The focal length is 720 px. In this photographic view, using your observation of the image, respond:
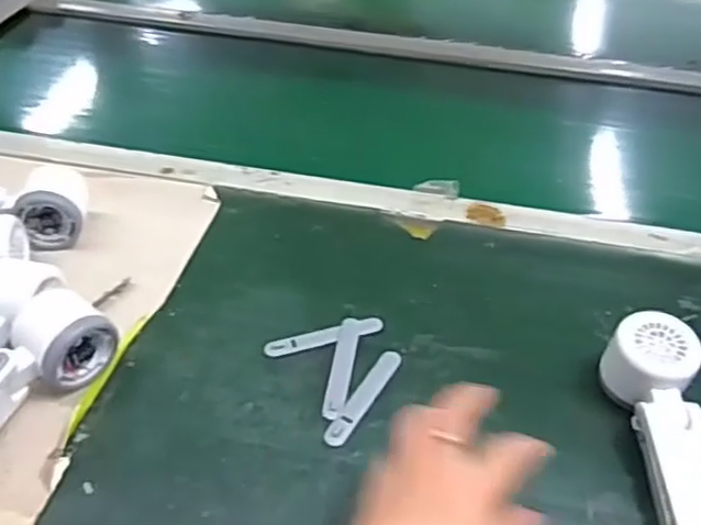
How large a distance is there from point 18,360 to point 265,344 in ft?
0.58

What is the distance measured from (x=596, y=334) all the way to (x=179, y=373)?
1.089 ft

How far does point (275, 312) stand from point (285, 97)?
159.3 centimetres

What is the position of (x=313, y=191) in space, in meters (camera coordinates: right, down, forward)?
(-0.037, -0.071, 0.714)

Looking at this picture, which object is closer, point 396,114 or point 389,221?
point 389,221

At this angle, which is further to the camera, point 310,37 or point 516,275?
point 310,37

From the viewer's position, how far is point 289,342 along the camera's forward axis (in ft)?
1.86

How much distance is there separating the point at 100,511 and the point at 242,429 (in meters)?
0.10

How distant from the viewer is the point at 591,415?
0.52 meters

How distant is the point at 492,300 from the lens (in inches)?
24.08

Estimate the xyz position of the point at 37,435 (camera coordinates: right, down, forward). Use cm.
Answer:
(-21.4, 11.9, 49.2)

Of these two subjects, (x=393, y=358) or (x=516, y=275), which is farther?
(x=516, y=275)

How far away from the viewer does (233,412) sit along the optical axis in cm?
51.8

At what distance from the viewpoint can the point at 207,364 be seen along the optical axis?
553 millimetres

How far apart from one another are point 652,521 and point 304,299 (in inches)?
12.10

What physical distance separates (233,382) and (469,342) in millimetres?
189

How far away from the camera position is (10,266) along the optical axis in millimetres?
551

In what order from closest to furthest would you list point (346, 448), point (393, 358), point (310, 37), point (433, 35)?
point (346, 448), point (393, 358), point (310, 37), point (433, 35)

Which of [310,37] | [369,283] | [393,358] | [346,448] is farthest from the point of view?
[310,37]

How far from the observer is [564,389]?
0.54 m

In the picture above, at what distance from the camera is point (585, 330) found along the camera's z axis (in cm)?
58.6

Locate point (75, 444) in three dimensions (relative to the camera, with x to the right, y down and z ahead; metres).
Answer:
(-0.189, 0.125, 0.493)

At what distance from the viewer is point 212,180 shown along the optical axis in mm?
715
